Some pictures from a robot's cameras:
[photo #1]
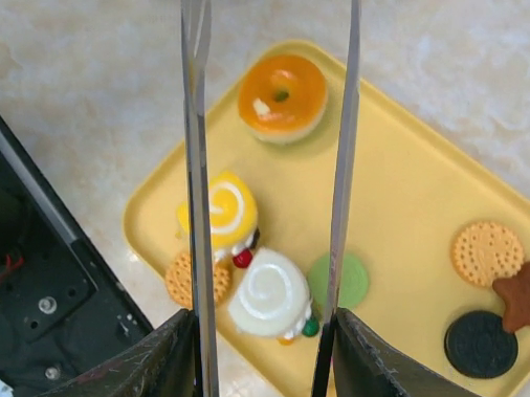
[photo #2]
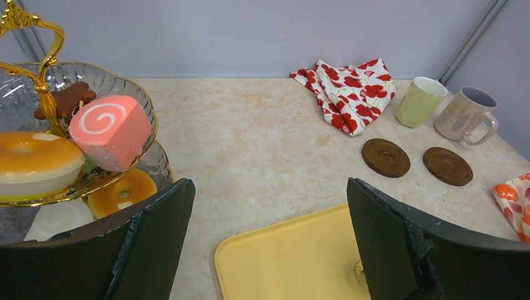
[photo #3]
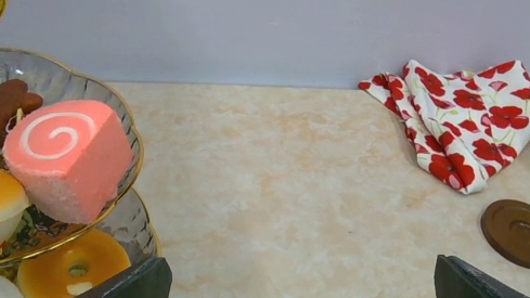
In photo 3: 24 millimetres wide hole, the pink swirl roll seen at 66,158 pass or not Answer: no
